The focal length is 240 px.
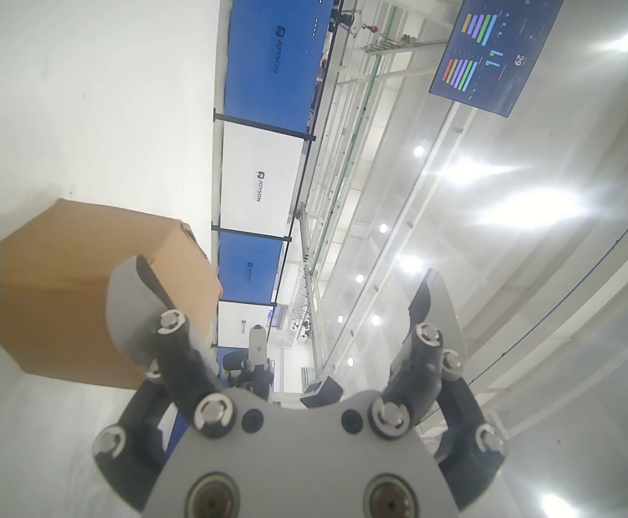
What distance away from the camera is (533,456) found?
11.358 ft

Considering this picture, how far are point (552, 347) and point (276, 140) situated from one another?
5.762m

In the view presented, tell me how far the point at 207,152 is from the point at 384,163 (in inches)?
222.49

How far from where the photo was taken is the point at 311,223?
23.123 ft

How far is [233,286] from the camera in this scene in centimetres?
406.0

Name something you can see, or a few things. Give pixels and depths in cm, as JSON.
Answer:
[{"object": "carton", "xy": [73, 275], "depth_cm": 10.4}]

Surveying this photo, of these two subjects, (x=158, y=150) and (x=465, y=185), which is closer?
(x=158, y=150)

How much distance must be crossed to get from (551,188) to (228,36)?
458.4 centimetres

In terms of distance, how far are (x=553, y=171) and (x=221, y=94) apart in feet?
14.718

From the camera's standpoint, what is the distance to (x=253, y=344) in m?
0.299

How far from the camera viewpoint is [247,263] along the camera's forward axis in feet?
12.442

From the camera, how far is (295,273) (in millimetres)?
6480

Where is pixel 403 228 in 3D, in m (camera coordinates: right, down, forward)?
(2.087, -0.642, 4.993)

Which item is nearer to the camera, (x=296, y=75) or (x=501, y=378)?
(x=296, y=75)

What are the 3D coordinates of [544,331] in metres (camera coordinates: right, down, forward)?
(3.867, 1.170, 3.533)

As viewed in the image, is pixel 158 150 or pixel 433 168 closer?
pixel 158 150

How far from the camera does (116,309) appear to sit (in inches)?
3.19

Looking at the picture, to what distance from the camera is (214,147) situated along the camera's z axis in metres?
2.906
